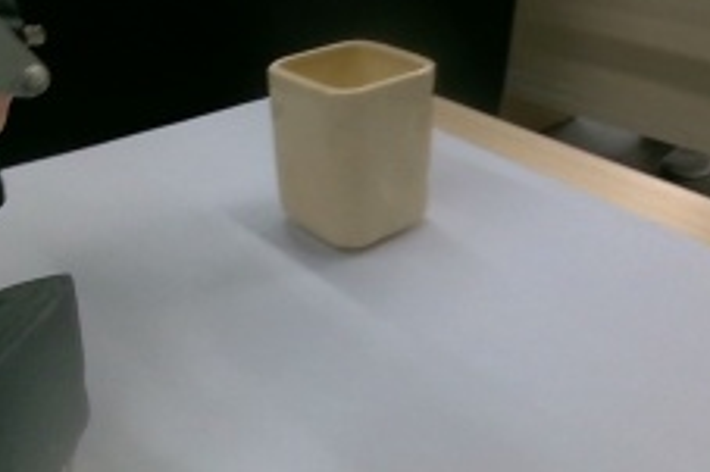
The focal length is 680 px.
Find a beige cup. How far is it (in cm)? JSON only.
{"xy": [355, 135], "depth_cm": 39.2}
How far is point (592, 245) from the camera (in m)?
0.44
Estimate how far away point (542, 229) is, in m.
0.46
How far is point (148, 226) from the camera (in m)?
0.48
